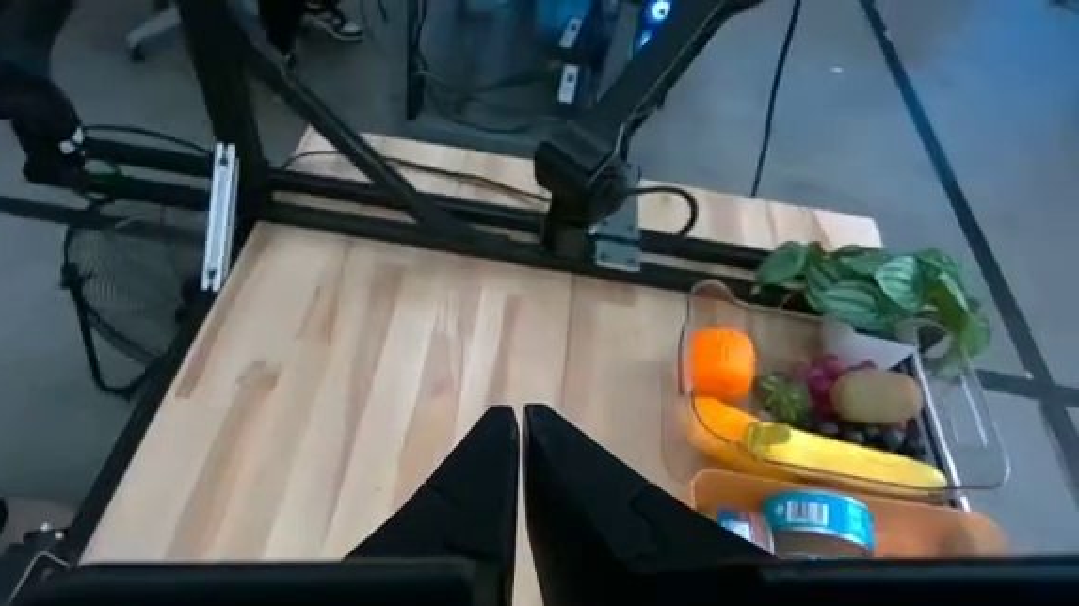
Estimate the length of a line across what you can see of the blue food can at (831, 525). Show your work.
Physical size ≈ 7.5 cm
Edge pixels: (769, 525), (872, 525)
Apparent size = 872 − 769 = 103 px
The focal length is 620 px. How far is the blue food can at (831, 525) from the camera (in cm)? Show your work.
Distance = focal length × physical size / apparent size = 620 × 7.5 / 103 = 45.1 cm
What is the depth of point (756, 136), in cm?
234.5
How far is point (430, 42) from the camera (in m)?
2.478
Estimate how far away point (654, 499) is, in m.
0.071
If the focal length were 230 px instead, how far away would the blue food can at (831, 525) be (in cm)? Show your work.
Distance = focal length × physical size / apparent size = 230 × 7.5 / 103 = 16.7 cm
